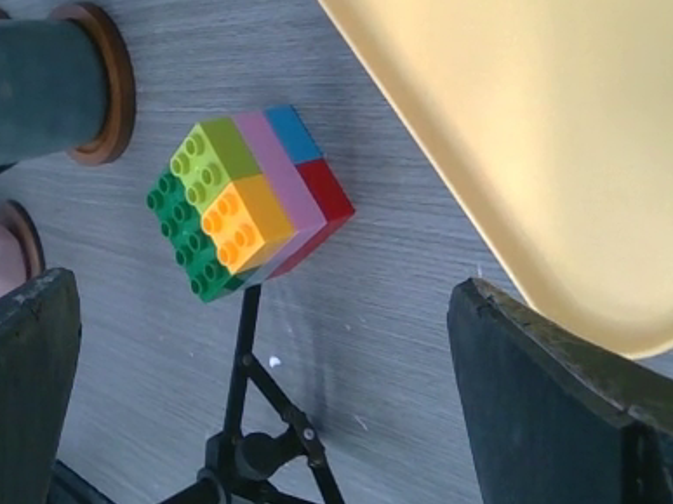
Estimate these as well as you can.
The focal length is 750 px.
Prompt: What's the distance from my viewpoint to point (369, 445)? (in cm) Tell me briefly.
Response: The distance from the camera to point (369, 445) is 39 centimeters.

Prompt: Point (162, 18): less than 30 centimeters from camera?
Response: no

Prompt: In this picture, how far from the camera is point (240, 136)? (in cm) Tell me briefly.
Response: The distance between the lens and point (240, 136) is 34 centimeters.

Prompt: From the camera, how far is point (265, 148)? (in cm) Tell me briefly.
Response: In this image, the depth of point (265, 148) is roughly 34 centimeters.

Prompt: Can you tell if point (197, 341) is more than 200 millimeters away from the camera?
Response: yes

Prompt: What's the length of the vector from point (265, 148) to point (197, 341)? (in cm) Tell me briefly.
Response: Measured in 3D, the distance from point (265, 148) to point (197, 341) is 18 centimeters.

